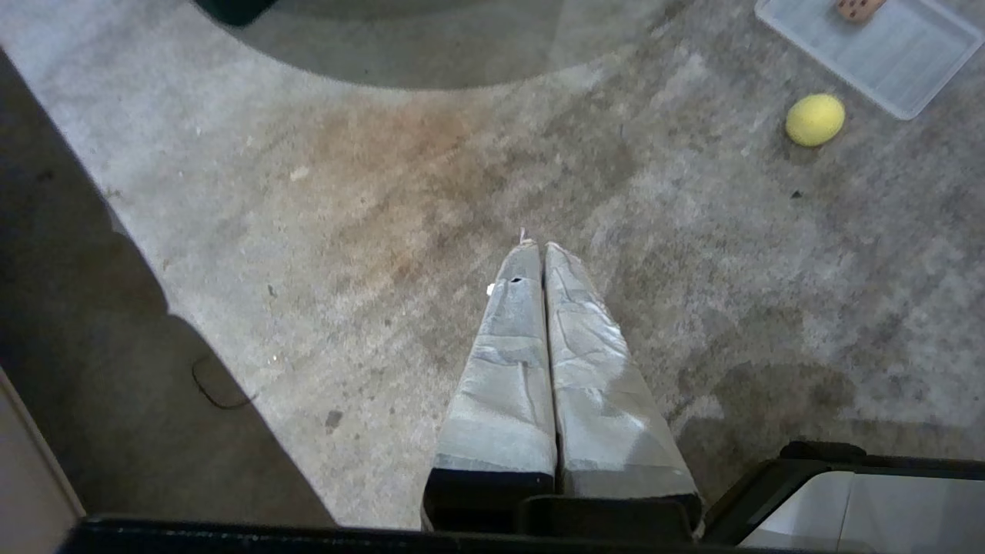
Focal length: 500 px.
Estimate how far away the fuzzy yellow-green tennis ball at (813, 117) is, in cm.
64.0
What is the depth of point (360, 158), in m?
0.70
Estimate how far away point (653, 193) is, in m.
0.68
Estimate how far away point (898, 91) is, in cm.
69.3
